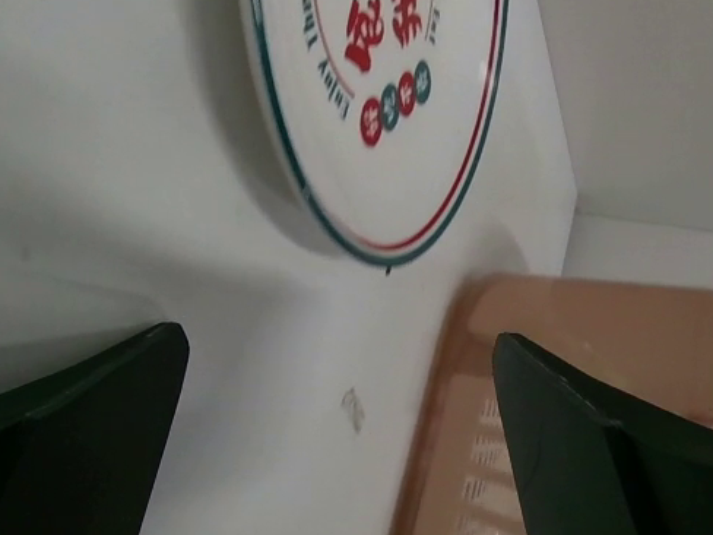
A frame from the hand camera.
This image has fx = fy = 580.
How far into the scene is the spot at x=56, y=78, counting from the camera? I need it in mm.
112 millimetres
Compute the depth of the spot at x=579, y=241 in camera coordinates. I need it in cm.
84.5 centimetres
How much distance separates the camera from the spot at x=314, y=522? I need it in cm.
24.3 centimetres
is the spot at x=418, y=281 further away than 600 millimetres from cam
No
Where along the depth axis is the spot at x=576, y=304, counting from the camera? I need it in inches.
12.8 inches
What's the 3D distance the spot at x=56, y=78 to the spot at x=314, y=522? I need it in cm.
20.0 centimetres
